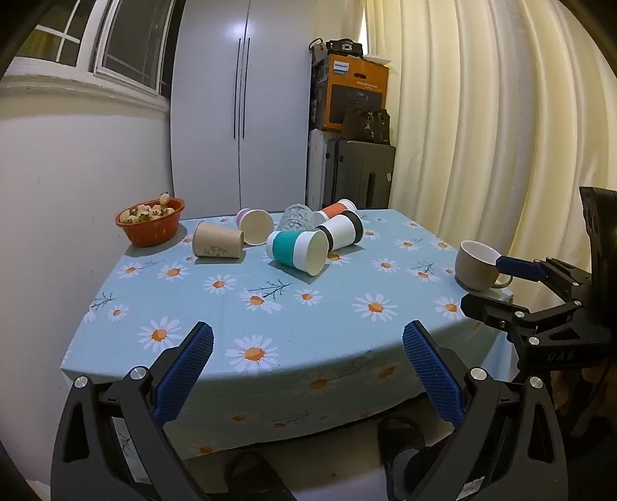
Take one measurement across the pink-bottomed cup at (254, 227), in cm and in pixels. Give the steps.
Actual span: about 7.6 cm
Edge pixels: (254, 245), (256, 209)
Span in the image = sqrt((256 - 254)^2 + (245 - 209)^2) = 36 px
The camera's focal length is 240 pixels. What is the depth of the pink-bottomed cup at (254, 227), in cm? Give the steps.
Distance from the camera = focal length * actual span / span in the image = 240 * 7.6 / 36 = 50.7 cm
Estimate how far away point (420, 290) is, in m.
0.376
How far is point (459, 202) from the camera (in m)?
0.959
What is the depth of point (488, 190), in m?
0.758
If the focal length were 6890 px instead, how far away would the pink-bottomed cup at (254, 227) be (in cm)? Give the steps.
Distance from the camera = focal length * actual span / span in the image = 6890 * 7.6 / 36 = 1454.6 cm
